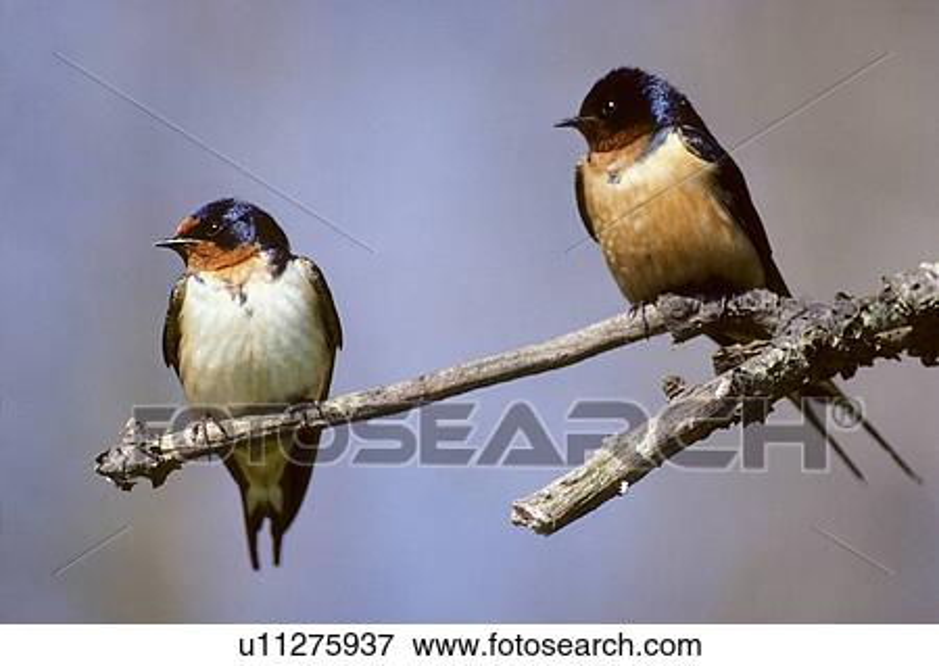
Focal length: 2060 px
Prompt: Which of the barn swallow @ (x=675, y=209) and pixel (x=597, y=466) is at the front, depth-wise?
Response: pixel (x=597, y=466)

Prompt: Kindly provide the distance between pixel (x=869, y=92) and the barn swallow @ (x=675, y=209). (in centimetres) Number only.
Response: 6.9

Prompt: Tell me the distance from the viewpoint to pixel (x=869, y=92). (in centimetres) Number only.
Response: 62.8

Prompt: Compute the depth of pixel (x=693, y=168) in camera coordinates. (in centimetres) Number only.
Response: 63.7

